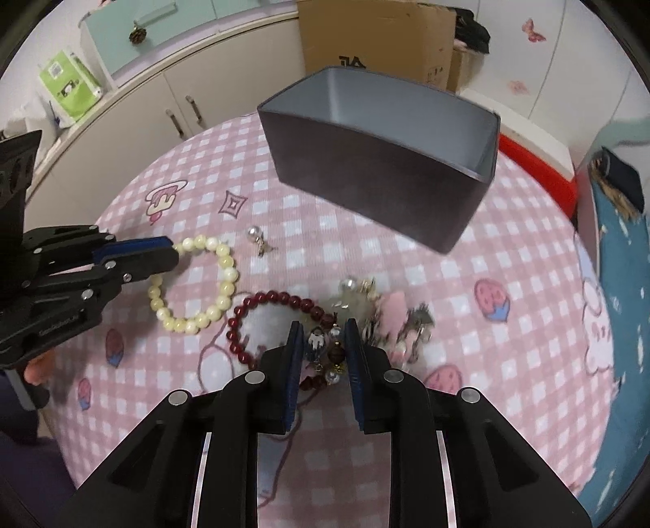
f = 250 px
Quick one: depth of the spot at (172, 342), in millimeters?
Looks like 144 millimeters.
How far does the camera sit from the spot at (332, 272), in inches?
Approximately 6.1 inches.
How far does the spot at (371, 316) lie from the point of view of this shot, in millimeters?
Roughly 133 millimeters.
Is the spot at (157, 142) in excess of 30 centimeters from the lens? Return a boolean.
True
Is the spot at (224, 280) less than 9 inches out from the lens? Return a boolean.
True
